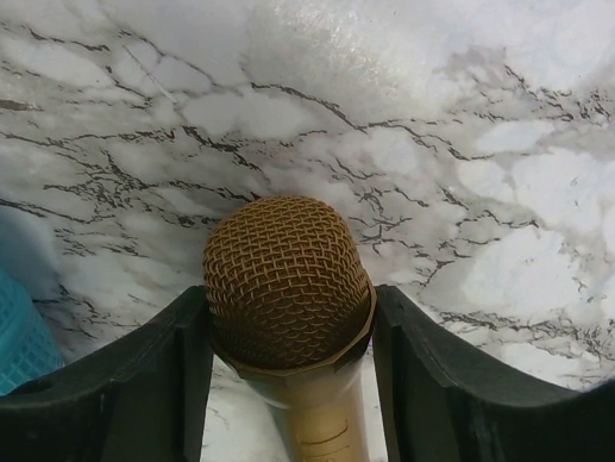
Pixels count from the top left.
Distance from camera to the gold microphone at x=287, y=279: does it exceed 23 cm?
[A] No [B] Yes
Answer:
A
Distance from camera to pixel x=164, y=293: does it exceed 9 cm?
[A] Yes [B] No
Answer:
A
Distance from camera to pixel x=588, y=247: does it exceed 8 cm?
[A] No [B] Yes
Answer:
B
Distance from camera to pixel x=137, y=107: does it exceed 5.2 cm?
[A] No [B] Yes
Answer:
B
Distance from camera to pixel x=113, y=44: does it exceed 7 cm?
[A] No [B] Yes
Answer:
B
